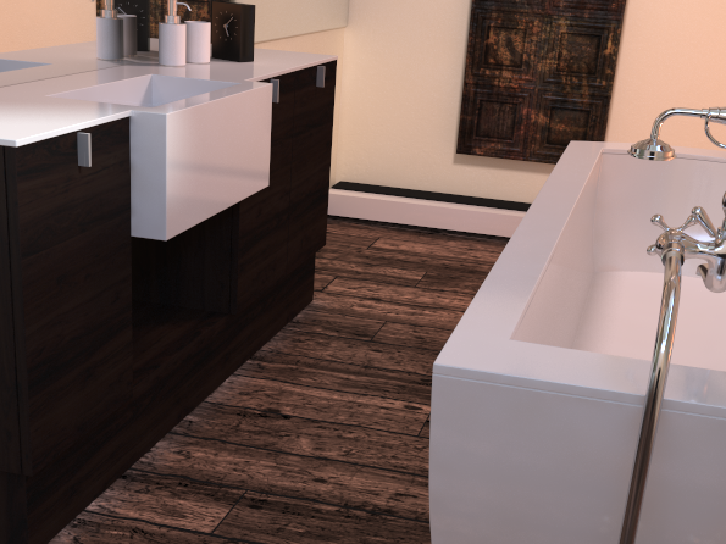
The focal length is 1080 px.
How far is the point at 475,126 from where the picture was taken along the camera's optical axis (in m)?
4.81

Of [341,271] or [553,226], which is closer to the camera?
[553,226]

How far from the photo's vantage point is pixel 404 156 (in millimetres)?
5011

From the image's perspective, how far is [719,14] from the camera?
4.47 meters

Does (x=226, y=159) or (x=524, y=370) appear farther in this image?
(x=226, y=159)

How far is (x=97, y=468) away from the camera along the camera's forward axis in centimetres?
238

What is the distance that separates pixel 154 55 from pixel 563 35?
2.13 meters

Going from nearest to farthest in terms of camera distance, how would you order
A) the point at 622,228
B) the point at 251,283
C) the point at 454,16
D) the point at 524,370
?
the point at 524,370 → the point at 251,283 → the point at 622,228 → the point at 454,16

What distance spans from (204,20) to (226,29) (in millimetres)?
257

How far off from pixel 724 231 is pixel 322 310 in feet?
7.31

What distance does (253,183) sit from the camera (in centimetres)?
274

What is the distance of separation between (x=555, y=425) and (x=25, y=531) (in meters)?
1.17

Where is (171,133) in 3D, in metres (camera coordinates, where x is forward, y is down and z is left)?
(2.24, -0.28, 0.39)

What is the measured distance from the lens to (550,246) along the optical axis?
215 centimetres

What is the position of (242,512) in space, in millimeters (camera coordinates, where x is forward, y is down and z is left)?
(2384, 532, 266)

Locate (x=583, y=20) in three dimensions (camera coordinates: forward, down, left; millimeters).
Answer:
(4574, -1065, -935)

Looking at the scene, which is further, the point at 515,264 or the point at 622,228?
the point at 622,228

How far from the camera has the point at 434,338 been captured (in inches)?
138

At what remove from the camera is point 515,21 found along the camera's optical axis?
4.64m

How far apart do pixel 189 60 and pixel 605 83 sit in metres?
2.18

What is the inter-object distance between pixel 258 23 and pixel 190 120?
1.61 meters

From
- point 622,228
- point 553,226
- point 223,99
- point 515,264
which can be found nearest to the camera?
point 515,264

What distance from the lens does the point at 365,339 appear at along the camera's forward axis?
11.4ft
